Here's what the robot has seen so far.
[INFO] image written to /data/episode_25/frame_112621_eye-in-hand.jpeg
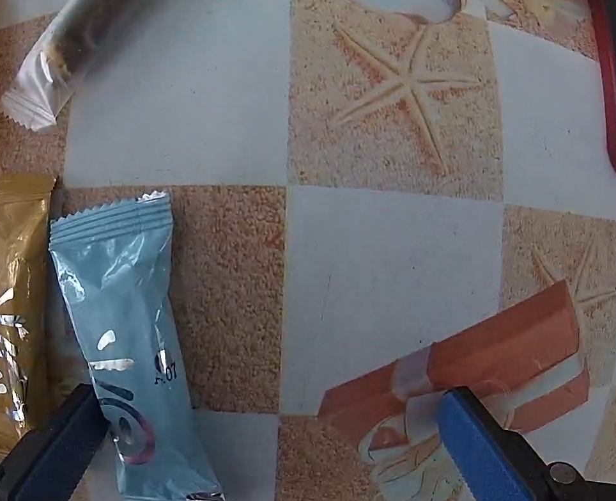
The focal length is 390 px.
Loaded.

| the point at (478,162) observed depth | 0.105m |
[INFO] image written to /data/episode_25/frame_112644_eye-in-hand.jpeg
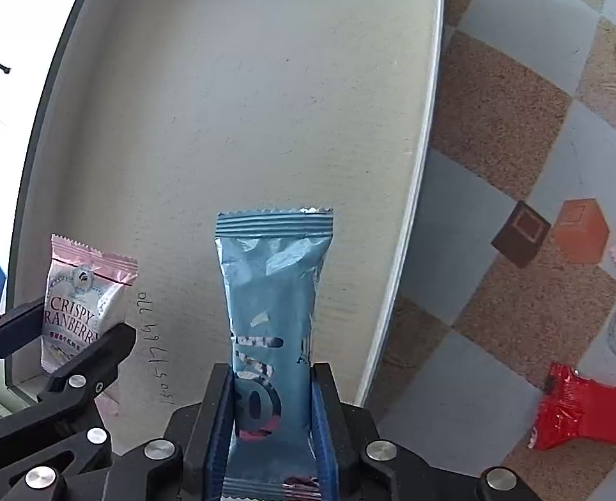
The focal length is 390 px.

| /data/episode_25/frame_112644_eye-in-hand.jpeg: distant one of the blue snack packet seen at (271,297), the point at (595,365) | the point at (595,365) |
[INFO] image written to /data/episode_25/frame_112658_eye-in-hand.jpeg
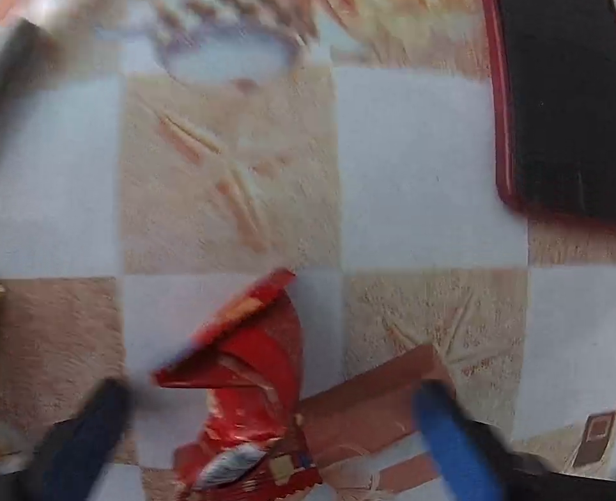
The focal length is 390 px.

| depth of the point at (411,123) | 0.114m |
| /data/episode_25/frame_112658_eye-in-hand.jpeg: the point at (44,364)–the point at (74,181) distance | 0.059m |
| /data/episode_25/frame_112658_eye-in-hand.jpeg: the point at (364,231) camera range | 0.112m |
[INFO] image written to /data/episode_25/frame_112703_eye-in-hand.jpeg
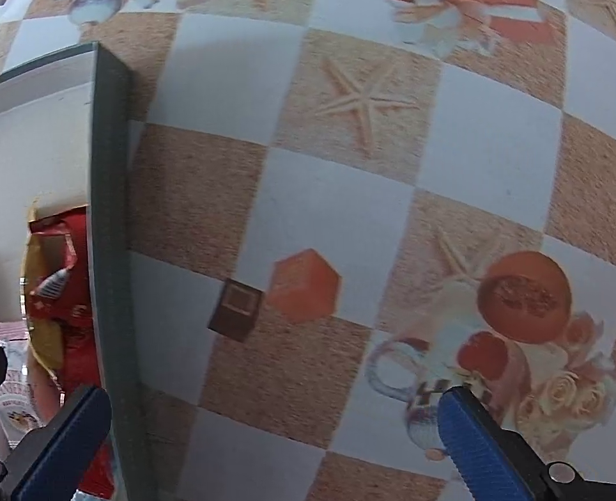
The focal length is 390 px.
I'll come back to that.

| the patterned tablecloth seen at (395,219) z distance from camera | 0.204m |
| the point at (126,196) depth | 0.214m |
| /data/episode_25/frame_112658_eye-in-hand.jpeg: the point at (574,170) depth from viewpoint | 0.118m |
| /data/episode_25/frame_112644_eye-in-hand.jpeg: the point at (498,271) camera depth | 0.233m |
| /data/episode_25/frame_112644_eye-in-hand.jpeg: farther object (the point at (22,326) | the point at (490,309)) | the point at (490,309) |
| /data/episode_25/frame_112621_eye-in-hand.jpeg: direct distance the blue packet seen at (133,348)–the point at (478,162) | 0.106m |
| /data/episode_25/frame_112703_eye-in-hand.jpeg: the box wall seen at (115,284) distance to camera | 0.195m |
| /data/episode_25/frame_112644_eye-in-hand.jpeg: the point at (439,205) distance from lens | 0.243m |
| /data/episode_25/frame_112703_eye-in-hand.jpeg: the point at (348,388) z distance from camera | 0.206m |
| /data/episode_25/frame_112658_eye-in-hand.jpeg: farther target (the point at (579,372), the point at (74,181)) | the point at (579,372) |
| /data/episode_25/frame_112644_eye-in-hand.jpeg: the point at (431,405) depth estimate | 0.241m |
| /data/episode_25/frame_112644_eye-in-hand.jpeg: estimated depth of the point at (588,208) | 0.217m |
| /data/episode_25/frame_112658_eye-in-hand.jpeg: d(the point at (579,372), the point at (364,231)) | 0.106m |
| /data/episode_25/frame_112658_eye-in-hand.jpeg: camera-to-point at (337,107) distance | 0.112m |
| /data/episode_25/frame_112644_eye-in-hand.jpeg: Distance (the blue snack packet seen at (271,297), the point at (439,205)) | 0.176m |
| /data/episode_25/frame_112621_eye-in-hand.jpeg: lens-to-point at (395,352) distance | 0.106m |
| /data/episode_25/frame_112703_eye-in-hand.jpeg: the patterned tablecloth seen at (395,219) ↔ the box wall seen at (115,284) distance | 0.155m |
